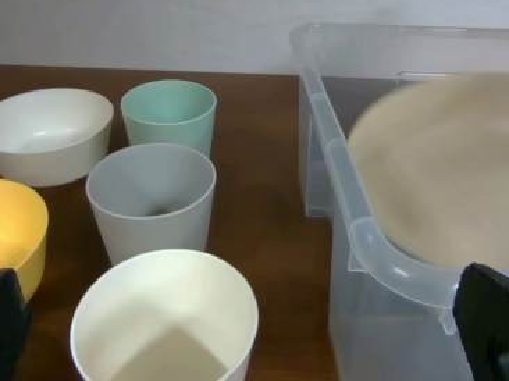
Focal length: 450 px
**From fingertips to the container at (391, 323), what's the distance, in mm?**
120

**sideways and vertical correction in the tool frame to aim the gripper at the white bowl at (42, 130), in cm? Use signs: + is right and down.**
[-20.5, 12.5]

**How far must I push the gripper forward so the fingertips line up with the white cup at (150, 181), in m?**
0.194

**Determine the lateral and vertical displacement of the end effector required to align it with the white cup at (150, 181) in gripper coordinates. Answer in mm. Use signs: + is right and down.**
[-66, 96]

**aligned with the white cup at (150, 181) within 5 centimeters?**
no

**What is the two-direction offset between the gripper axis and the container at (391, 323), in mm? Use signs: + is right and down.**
[61, 82]

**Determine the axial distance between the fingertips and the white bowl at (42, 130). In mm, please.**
335

